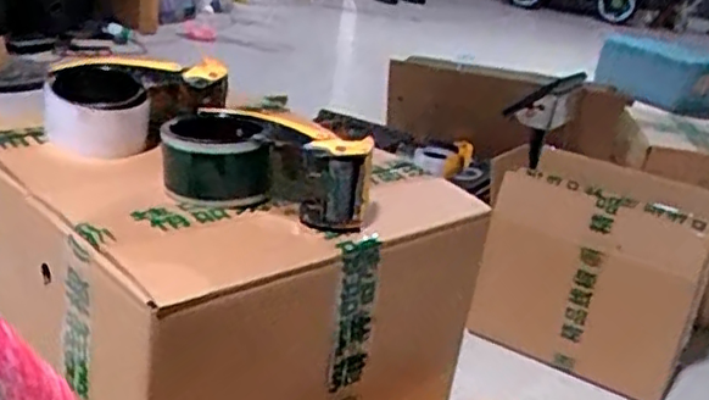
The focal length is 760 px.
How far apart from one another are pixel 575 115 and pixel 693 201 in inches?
28.99

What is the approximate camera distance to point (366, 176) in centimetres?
60.1

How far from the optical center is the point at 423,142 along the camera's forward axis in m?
1.926

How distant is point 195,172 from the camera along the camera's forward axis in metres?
0.617

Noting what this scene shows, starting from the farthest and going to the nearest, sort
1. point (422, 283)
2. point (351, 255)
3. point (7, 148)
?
1. point (422, 283)
2. point (7, 148)
3. point (351, 255)

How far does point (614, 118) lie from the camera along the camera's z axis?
1.818 meters

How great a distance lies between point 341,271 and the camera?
58.1 cm

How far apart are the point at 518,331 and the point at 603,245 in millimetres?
234

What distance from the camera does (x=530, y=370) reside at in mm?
1330

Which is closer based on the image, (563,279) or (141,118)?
(141,118)

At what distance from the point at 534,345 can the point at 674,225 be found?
12.61 inches

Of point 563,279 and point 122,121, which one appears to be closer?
point 122,121

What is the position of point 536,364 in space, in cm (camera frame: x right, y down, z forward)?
(32.1, 28.9, 133.3)

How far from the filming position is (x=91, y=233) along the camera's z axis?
0.533 meters

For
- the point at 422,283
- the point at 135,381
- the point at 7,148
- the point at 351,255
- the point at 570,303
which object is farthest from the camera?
the point at 570,303

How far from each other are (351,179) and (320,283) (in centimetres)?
8.4

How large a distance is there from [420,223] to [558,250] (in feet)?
2.049

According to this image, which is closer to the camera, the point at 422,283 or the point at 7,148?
the point at 7,148

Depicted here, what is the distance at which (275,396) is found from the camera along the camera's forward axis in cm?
57.3

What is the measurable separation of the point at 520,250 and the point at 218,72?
0.799 metres

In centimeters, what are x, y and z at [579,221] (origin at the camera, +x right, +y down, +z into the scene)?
(38.8, 3.7, 130.6)

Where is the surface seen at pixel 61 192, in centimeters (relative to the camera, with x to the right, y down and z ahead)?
(-25.4, -0.7, 65.6)

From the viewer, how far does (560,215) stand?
131.9 centimetres
